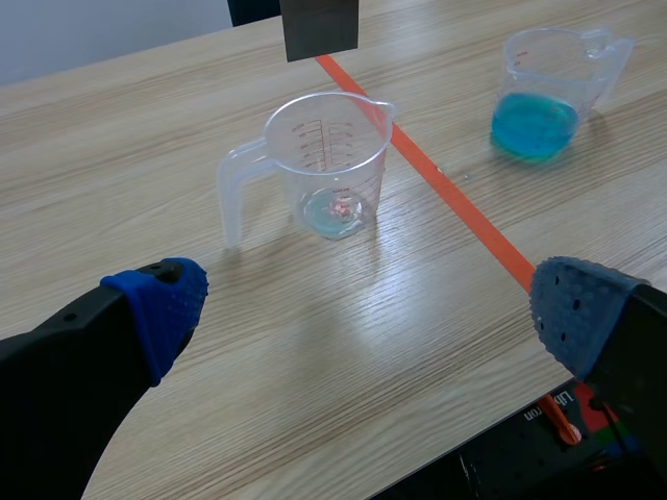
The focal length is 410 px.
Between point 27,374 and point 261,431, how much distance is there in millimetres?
218

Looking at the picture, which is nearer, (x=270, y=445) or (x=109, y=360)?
(x=109, y=360)

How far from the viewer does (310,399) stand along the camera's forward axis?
271 mm

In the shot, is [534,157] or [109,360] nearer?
[109,360]

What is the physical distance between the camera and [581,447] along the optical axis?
0.432m

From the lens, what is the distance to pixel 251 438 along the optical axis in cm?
25.8

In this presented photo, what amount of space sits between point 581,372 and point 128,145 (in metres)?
0.468

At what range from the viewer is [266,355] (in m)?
0.290

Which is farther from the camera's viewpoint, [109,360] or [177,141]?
[177,141]

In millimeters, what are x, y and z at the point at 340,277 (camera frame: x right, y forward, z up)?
(3, 325, -15)

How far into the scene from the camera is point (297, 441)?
25.6 centimetres

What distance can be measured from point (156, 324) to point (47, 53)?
95.2 centimetres

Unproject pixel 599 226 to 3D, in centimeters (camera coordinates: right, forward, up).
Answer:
(22.2, 34.2, 2.7)

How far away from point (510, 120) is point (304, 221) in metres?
0.216

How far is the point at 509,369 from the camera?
0.275 m

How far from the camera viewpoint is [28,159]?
431 millimetres

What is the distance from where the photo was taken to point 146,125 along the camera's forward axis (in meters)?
0.457

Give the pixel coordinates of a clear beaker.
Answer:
(328, 156)
